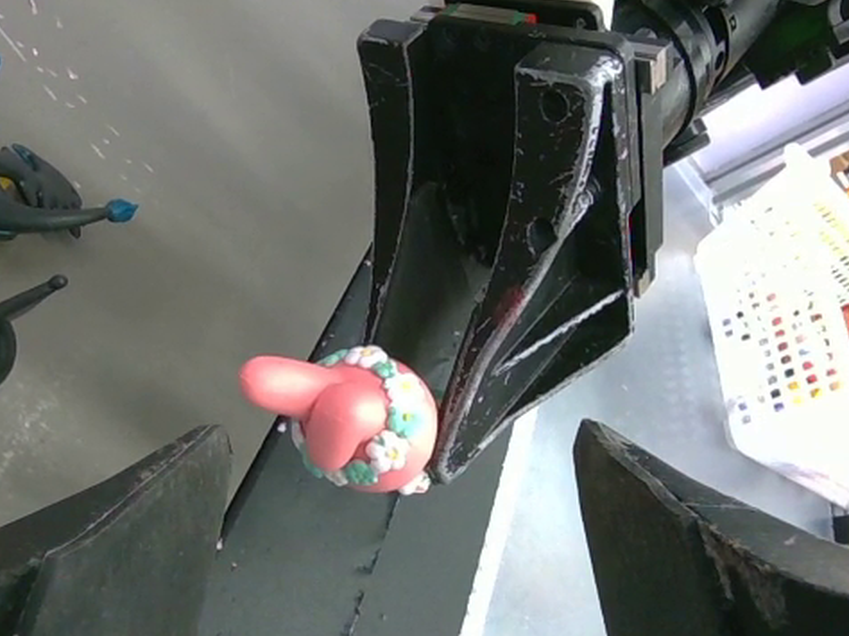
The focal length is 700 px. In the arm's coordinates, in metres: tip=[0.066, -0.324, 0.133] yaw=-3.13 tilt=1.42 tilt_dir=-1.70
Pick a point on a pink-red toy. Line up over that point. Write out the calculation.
Pink-red toy: pixel (359, 411)
Going straight down, the gripper lands at: (164, 541)
Offset right in the image ≈ 0.009 m
Offset up in the image ≈ 0.018 m
Image right, in the arm's axes = (cos(yaw), sin(yaw)) = (cos(-3.13), sin(-3.13)) = (-1.000, -0.012)
Image up, in the arm's axes = (-sin(yaw), cos(yaw)) = (0.012, -1.000)
Move = offset right × image right + offset up × image up = 0.009 × (-1.000, -0.012) + 0.018 × (0.012, -1.000) = (-0.009, -0.018) m
Goal = tip + move = (0.066, -0.324) + (-0.009, -0.018) = (0.057, -0.342) m
Distance to move = √((-0.009)² + (-0.018)²) = 0.02012 m
Lined up before moving (within 0.02 m)? 0.02012 ≥ 0.02, so no
